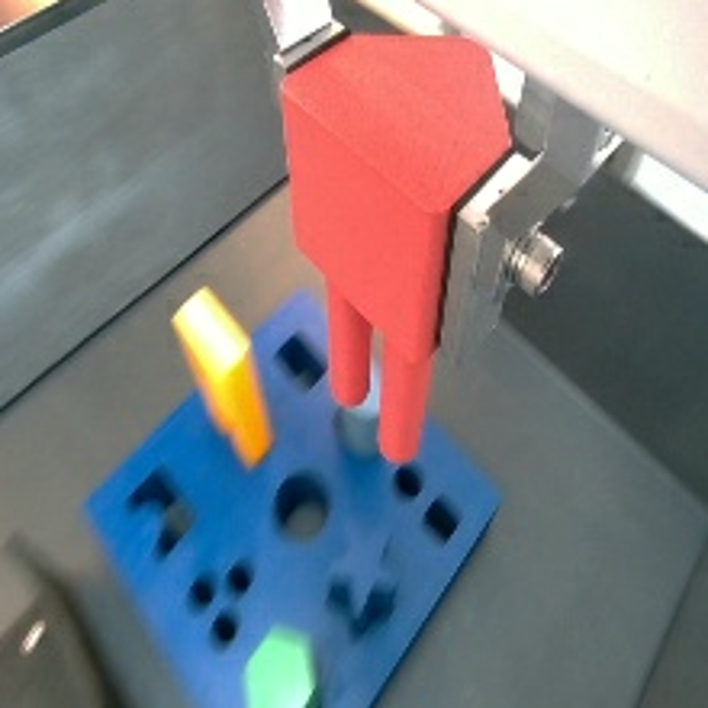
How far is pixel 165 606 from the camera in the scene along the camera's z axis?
351 millimetres

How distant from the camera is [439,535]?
414mm

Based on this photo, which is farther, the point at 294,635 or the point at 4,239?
the point at 4,239

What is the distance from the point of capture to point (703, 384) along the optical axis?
387mm

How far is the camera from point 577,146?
8.9 cm

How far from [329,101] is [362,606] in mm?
241

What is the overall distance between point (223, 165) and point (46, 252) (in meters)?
0.191

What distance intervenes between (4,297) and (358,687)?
0.414 metres

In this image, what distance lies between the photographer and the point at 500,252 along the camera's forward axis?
0.104 meters

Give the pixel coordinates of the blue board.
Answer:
(284,519)

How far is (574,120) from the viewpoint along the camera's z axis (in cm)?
8.7

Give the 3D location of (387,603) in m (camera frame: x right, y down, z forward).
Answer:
(0.022, 0.122, 0.326)

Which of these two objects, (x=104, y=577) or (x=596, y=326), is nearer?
(x=104, y=577)

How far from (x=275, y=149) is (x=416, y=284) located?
525 mm

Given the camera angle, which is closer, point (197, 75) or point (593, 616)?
point (593, 616)

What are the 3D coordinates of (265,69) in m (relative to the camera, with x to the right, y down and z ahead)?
(-0.104, -0.254, 0.594)

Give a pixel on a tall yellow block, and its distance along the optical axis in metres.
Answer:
[226, 374], 0.317 metres

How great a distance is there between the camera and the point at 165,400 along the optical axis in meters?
0.479

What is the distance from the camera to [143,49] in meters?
0.528
